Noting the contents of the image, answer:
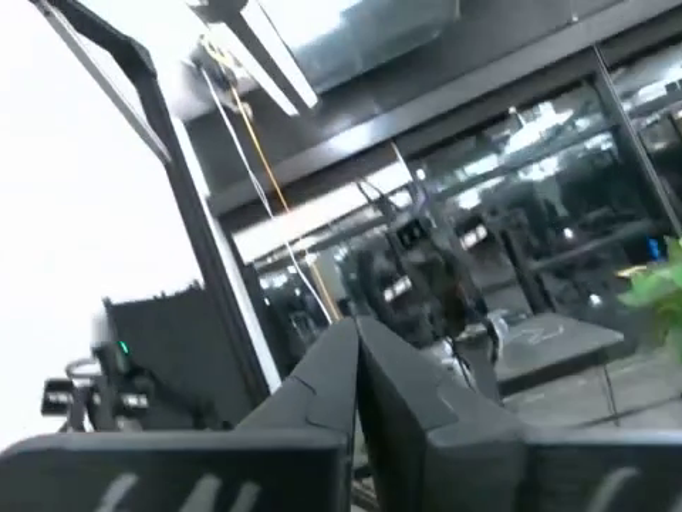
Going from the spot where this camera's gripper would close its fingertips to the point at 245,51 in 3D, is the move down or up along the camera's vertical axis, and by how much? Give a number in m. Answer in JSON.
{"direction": "up", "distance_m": 0.928}

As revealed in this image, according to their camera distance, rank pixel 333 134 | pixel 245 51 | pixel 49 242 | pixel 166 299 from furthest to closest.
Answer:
1. pixel 333 134
2. pixel 166 299
3. pixel 49 242
4. pixel 245 51

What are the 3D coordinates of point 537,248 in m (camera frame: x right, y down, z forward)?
(1.709, -0.069, 4.117)

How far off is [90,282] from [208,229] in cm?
295.1

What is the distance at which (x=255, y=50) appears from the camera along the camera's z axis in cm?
204.3

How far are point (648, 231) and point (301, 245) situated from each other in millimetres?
2927

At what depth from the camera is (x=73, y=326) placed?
10.059ft

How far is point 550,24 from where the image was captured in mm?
3828

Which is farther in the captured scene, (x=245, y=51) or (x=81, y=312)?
(x=81, y=312)

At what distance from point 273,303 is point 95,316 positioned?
1.681m

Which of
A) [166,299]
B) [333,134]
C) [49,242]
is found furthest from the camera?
[333,134]

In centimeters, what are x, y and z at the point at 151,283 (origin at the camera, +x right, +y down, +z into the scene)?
(-157.3, 22.9, 371.7)

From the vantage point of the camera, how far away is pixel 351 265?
4.343m

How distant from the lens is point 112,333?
3.252 metres

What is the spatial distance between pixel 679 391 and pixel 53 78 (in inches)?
178.50

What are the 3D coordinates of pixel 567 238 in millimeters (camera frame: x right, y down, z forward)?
(1935, -153, 4056)

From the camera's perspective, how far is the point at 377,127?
4.081 metres

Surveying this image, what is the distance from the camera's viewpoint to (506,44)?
153.01 inches

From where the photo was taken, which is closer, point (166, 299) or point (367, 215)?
point (166, 299)

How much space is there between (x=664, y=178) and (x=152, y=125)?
4218 millimetres

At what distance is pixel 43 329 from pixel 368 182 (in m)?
2.837

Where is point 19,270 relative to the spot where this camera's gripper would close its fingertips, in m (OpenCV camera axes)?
(-2.147, 0.080, 2.808)

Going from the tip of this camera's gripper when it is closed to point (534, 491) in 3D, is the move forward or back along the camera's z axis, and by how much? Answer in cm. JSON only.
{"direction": "back", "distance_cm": 7.3}

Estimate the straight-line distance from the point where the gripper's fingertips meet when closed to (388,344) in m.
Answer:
0.022

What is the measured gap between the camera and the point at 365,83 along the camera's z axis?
13.368 ft

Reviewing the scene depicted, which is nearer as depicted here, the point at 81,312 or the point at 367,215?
the point at 81,312

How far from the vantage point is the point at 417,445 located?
0.062 meters
